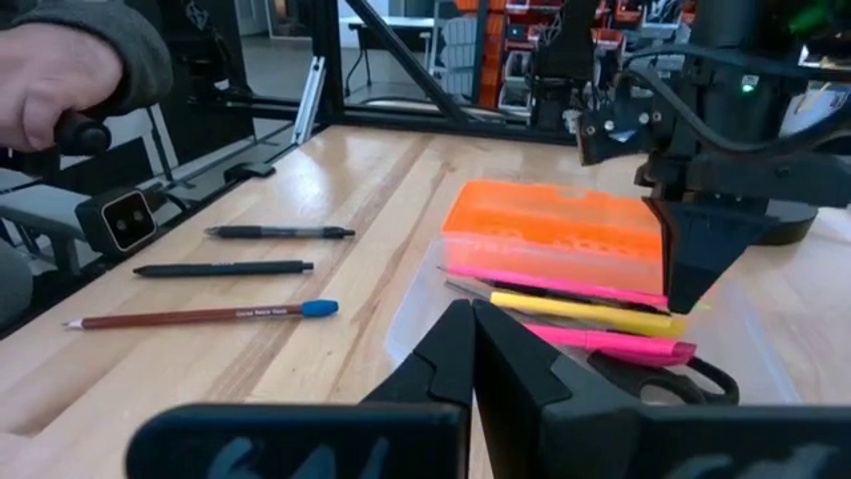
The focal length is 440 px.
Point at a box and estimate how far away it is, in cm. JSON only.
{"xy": [725, 327], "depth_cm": 30.5}
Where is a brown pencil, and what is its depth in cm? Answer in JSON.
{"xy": [317, 308], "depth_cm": 30.7}
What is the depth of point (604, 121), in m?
0.26
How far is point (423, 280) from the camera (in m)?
0.33
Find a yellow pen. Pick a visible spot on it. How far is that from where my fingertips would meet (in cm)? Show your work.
Where the fingertips would meet: at (471, 315), depth ≈ 10.9 cm
Yellow pen: at (642, 323), depth ≈ 28.3 cm
Ahead = object depth − fingertip depth = 28.3 − 10.9 = 17.4 cm
Right of the fingertips ≈ 13.0 cm
Down from the fingertips ≈ 3.6 cm
Distance = √(ahead² + right² + down²) = √(17.4² + 13.0² + 3.6²) = 22.0 cm
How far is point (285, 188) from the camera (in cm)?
49.6
